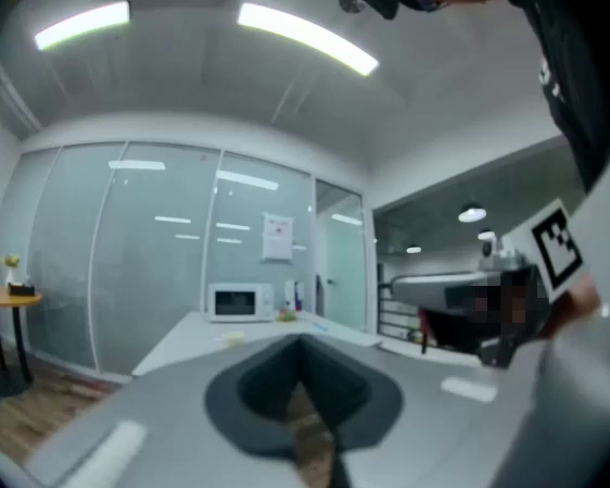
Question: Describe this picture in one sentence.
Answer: A wide-angle view from a gripper shows a room with frosted glass partitions, ceiling lights, a white microwave on a white table, and a person holding some equipment at the right.

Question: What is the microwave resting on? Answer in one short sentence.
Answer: The microwave is on a white table.

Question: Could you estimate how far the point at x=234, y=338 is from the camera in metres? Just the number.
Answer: 0.50

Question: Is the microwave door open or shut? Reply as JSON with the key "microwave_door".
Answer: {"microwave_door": "shut"}

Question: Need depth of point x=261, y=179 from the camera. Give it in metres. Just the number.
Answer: 1.66

